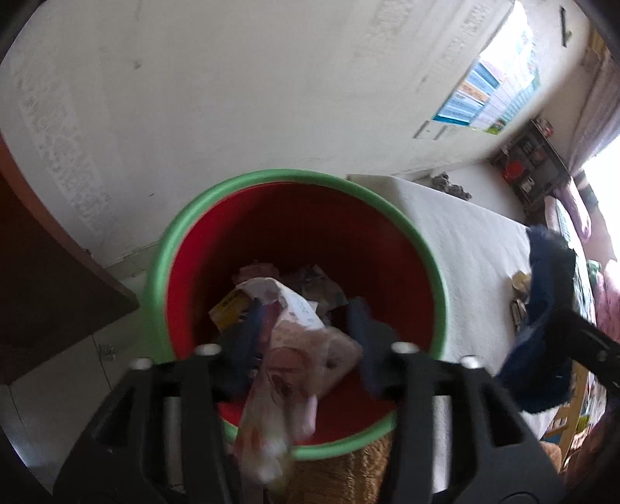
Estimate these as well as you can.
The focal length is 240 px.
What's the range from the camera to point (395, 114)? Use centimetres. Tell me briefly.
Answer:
Maybe 54.0 centimeters.
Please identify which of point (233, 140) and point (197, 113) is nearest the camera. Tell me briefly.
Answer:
Going with point (197, 113).
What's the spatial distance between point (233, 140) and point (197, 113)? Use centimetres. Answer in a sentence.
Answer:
They're about 9.9 centimeters apart.
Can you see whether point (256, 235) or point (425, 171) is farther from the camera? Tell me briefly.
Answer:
Point (425, 171), I'd say.
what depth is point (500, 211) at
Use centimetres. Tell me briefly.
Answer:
Close to 143.7 centimeters.
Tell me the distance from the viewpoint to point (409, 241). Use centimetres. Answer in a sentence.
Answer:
I'd estimate 22.3 centimeters.
